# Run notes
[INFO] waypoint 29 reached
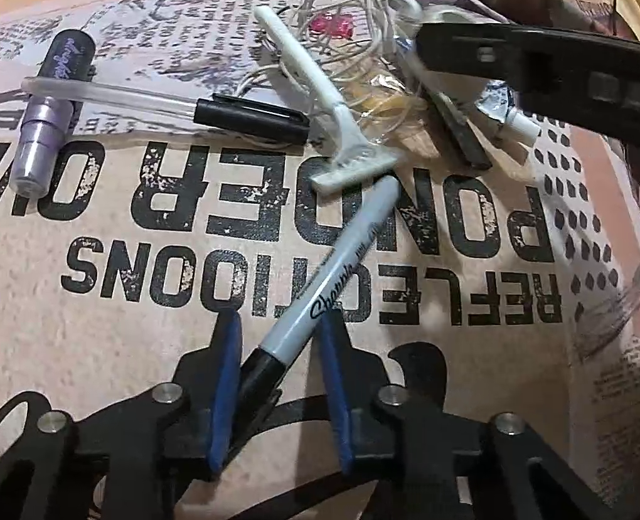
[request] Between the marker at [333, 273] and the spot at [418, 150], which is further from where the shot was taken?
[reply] spot at [418, 150]
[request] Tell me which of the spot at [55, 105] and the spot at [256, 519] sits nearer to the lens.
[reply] spot at [256, 519]
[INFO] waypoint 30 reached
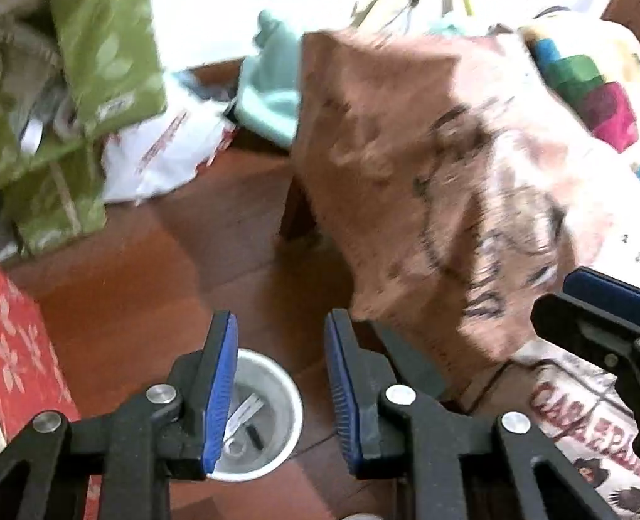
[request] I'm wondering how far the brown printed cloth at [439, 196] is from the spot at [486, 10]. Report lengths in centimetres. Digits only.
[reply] 159.1
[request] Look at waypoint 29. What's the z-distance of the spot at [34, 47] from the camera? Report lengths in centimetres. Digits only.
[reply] 16.4
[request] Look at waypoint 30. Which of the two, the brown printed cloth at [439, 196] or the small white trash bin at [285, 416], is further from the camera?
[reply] small white trash bin
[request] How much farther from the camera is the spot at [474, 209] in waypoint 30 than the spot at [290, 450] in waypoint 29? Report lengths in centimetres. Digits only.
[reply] 23.8
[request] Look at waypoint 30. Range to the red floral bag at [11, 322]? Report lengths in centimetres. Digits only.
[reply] 41.9
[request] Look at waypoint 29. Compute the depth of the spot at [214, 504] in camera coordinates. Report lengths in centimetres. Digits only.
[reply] 10.4
